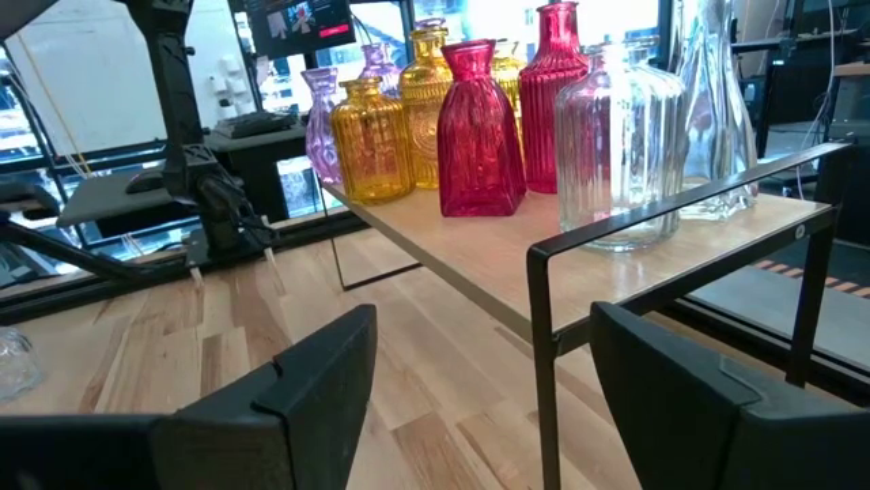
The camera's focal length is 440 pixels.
Which vertical way does the arm shift, in its camera's picture, to aim straight at the yellow vase at (370, 129)?
A. up B. down
A
I need the approach-axis distance from the fingertips to the yellow vase at (370, 129).
A. 16.6 centimetres B. 40.3 centimetres C. 10.7 centimetres D. 25.9 centimetres
D
Work out how far the gripper fingertips are from the red vase at (481, 183).
A. 12.8 centimetres B. 19.5 centimetres
B
How far left/right must the TCP travel to sit in line with the yellow vase at (370, 129)?
A. 6.8 centimetres to the left B. 6.8 centimetres to the right
A
